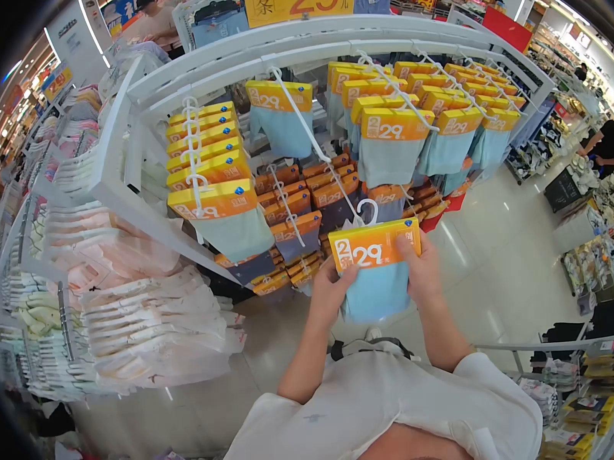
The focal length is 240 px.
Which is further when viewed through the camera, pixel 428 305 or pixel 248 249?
pixel 248 249

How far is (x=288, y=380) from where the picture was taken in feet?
1.234

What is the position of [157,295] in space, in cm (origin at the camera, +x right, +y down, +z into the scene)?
(-40.8, 16.9, 52.7)

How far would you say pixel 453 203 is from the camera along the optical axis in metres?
0.983

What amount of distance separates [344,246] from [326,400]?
23.9cm

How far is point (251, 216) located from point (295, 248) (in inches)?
13.08

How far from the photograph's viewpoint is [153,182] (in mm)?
657

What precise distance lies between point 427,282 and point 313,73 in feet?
1.830

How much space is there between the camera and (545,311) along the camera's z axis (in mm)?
1451

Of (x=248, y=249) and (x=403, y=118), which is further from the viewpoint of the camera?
(x=248, y=249)

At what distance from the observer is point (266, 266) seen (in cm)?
69.7

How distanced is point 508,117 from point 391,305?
587mm

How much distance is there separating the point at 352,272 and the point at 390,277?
63 millimetres

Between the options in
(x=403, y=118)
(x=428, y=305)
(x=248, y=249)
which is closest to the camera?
(x=428, y=305)

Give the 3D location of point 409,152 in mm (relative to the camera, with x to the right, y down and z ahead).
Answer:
(210, -163, 437)

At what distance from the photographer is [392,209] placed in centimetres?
69.2

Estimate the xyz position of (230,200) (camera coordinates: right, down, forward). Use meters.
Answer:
(-0.114, -0.044, 0.334)

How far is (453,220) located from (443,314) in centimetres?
173.6

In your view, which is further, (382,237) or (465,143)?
(465,143)

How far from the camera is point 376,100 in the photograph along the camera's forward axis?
14.81 inches

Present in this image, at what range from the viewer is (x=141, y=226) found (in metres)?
0.314

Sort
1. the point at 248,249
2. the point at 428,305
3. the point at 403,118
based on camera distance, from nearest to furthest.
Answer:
the point at 428,305
the point at 403,118
the point at 248,249

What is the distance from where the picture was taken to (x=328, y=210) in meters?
0.713
